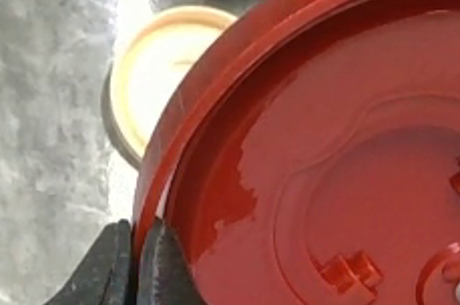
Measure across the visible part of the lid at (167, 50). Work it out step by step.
Actual span ~ 9.9 cm
Endpoints: (116, 127), (197, 7)
Span in pixels = sqrt((197 - 116)**2 + (127 - 7)**2) = 145 px
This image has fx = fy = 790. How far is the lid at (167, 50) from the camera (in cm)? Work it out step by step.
Distance = focal length * actual span / span in pixels = 790 * 9.9 / 145 = 53.9 cm
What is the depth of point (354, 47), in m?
0.139
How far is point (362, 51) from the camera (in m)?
0.139
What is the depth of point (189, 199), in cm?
14.9
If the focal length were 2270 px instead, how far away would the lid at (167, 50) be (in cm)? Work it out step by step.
Distance = focal length * actual span / span in pixels = 2270 * 9.9 / 145 = 155.0 cm
